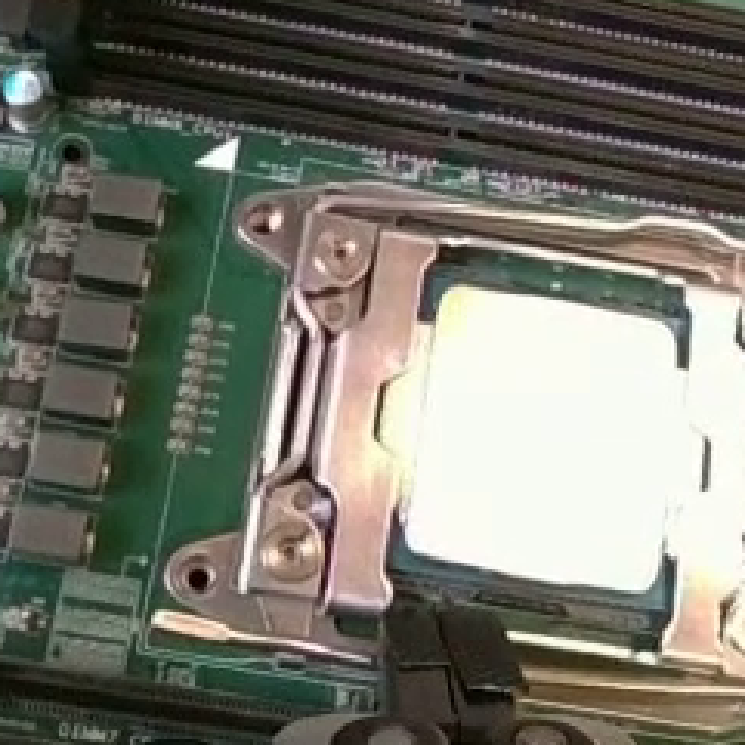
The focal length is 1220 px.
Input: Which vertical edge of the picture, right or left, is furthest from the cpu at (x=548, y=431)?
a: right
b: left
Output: b
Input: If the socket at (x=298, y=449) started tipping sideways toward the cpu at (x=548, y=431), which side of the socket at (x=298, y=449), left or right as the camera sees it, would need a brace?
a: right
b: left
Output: a
